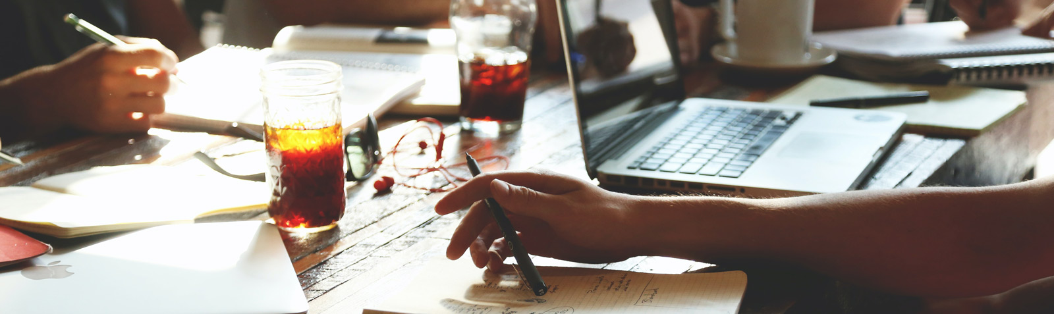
To fit around the glass of iced tea near x=305, y=145, the fingers should spread 5.8 cm.
When sizing up the glass of iced tea near x=305, y=145 and the sunglasses, the larger one is the sunglasses.
Of the sunglasses and the glass of iced tea near x=305, y=145, the one in front from the camera's view is the glass of iced tea.
